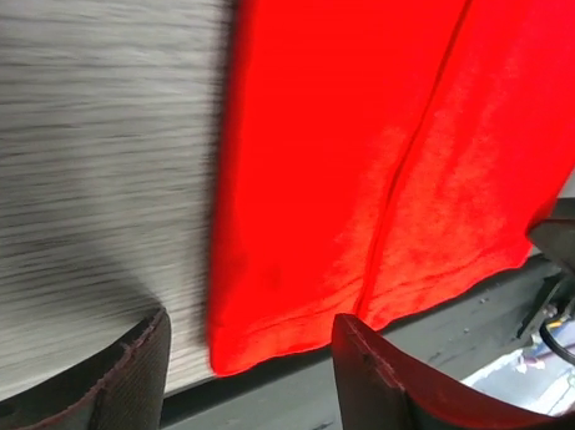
the red cloth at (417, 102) left-right offset relative to the gripper (inches): right 2
